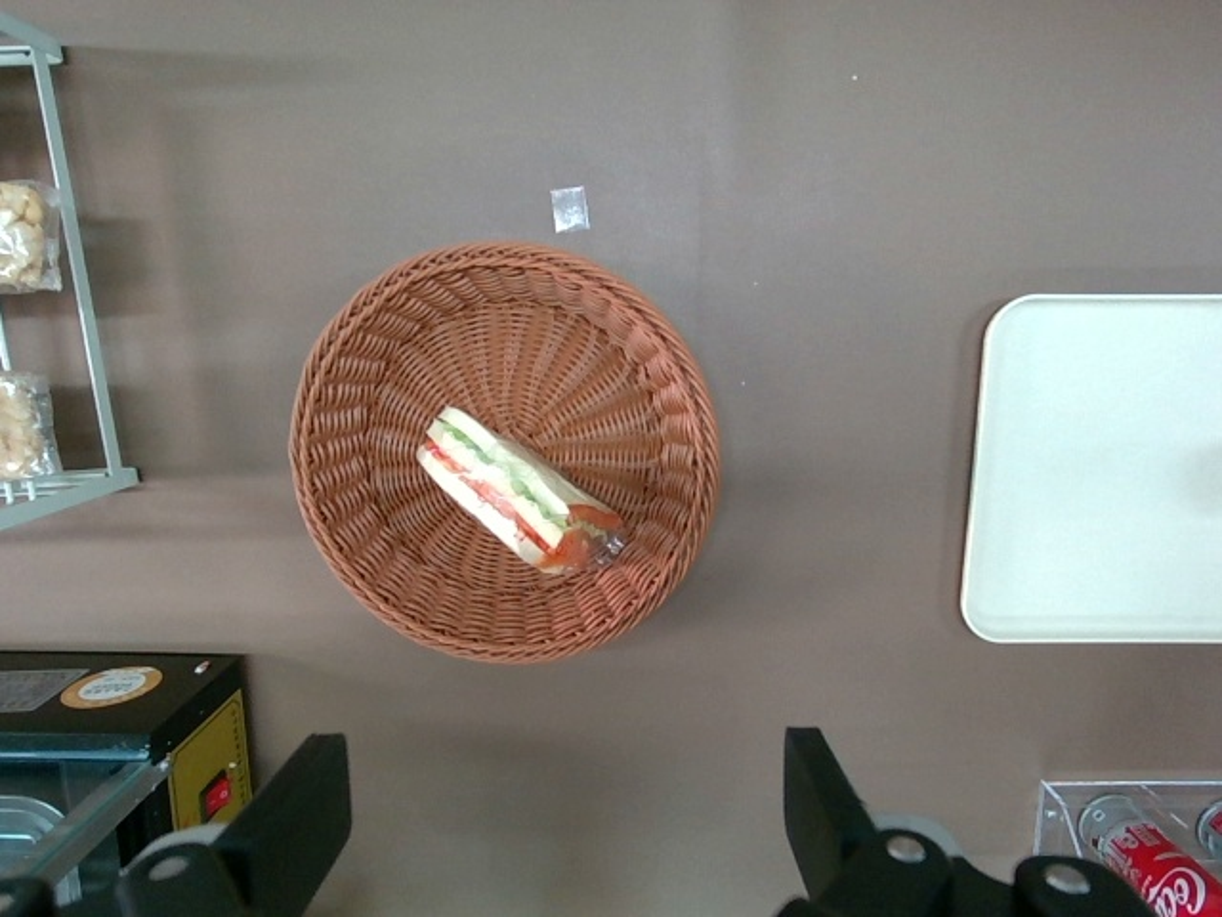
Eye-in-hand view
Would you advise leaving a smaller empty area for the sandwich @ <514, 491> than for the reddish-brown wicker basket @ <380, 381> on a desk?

yes

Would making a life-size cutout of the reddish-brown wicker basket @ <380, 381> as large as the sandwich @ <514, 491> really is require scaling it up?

no

